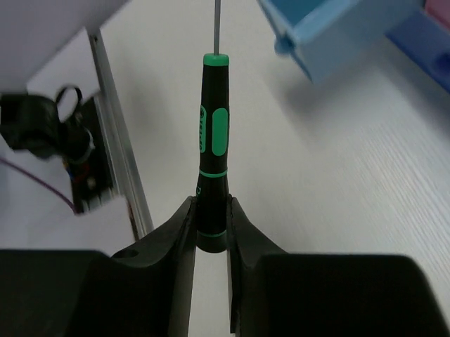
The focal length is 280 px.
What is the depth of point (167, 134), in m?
0.44
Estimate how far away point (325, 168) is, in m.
0.32
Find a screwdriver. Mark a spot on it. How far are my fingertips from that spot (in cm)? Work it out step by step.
Where the fingertips would meet: pixel (213, 203), depth ≈ 14.9 cm
Screwdriver: pixel (214, 108), depth ≈ 11.0 cm
Forward = object depth − fingertip depth = 11.0 − 14.9 = -3.9 cm
Right of the fingertips ≈ 0.2 cm
Down from the fingertips ≈ -4.2 cm
Straight-line distance = √(forward² + right² + down²) = √((-3.9)² + 0.2² + (-4.2)²) = 5.7 cm
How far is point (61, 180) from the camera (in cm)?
54.5
